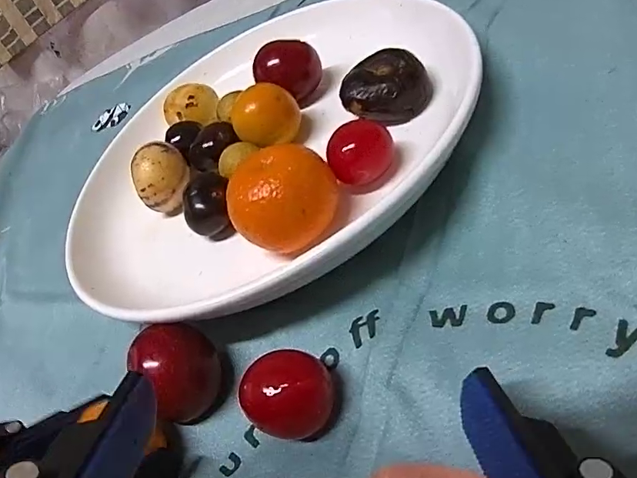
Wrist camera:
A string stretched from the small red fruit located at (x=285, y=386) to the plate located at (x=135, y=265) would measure 6 inches.
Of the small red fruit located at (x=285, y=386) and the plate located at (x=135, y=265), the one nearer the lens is the small red fruit.
